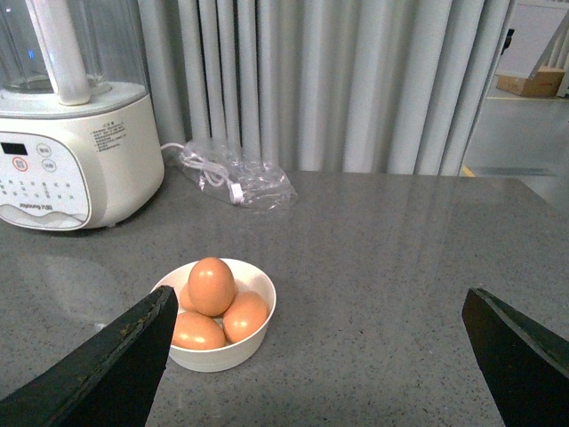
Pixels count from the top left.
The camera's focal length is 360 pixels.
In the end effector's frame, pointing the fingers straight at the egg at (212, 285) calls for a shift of 7.1cm left and 13.3cm down.
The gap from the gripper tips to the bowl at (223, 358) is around 22.3cm.
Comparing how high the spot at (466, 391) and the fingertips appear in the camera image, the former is lower.
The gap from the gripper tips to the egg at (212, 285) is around 22.0cm.
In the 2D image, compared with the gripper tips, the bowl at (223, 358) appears lower.
